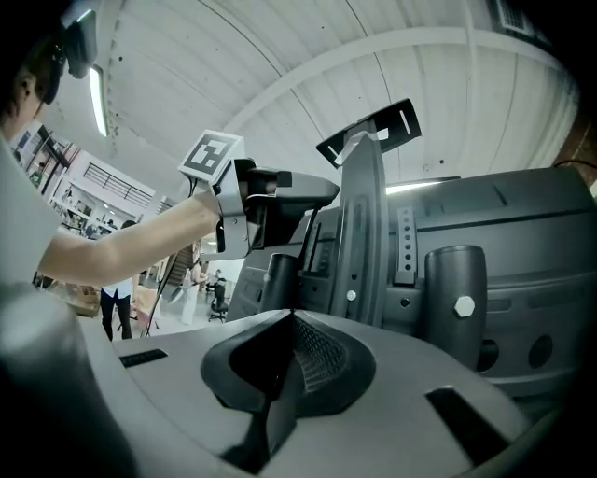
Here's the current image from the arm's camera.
**Depth reading at point (x=254, y=144) in centimetres? Just the number.**
146.2

**Measured from the camera, is point (x=351, y=164) farther than point (x=408, y=148)? (Y/N)**
N

**What distance is there between point (x=228, y=115) and point (x=213, y=180) in centimetres? Just the number.**
169.1

